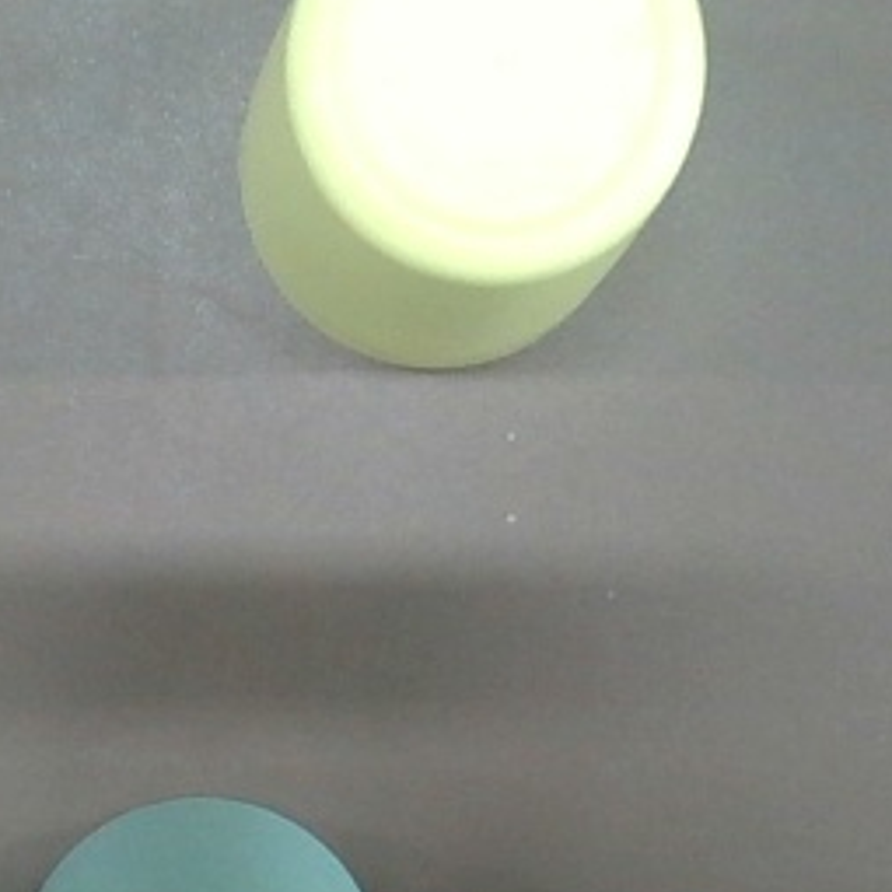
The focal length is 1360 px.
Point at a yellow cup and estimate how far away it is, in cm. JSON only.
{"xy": [473, 120], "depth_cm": 17.9}
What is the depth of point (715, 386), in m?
0.265
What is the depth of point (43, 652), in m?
0.272
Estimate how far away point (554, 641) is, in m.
0.272
